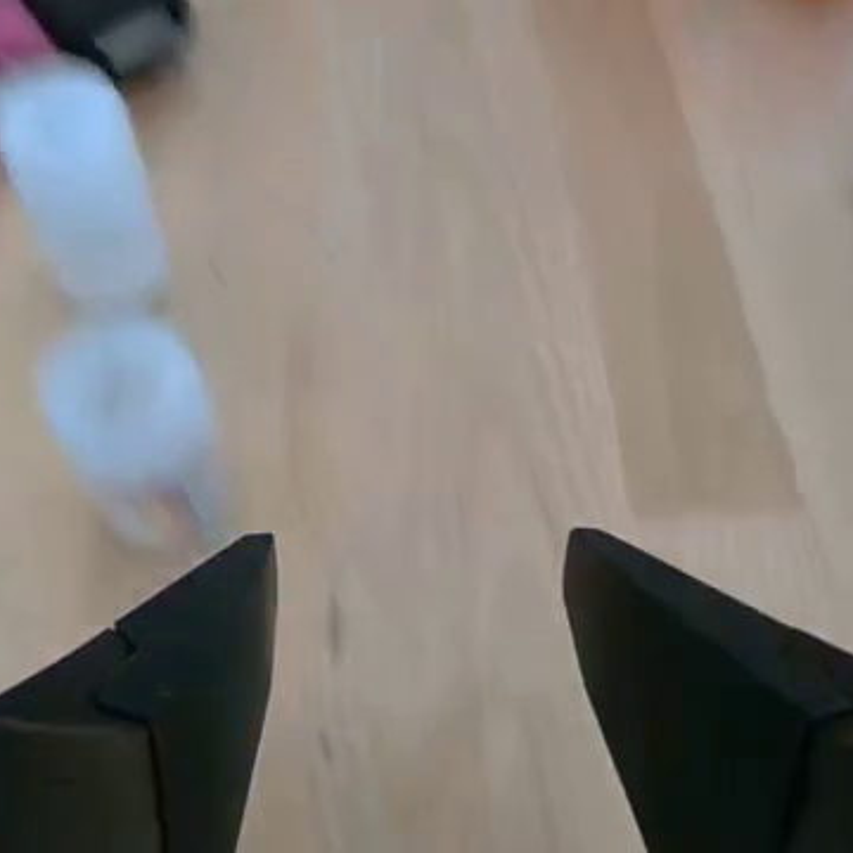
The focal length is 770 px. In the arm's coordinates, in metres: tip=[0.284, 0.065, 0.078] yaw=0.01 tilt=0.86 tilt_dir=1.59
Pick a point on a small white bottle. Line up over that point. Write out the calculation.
Small white bottle: pixel (53, 110)
Going straight down, the gripper lands at: (393, 675)
Error right in the picture ≈ -0.077 m
Error up in the picture ≈ 0.114 m
Picture right, in the arm's axes = (cos(yaw), sin(yaw)) = (cos(0.01), sin(0.01)) = (1.000, 0.010)
Picture up, in the arm's axes = (-sin(yaw), cos(yaw)) = (-0.010, 1.000)
Move = error right × picture right + error up × picture up = -0.077 × (1.000, 0.010) + 0.114 × (-0.010, 1.000) = (-0.078, 0.113) m
Goal = tip + move = (0.284, 0.065) + (-0.078, 0.113) = (0.206, 0.178) m
Distance to move = √((-0.078)² + 0.113²) = 0.137 m
Lined up already (within 0.02 m)? 0.137 ≥ 0.02, so no
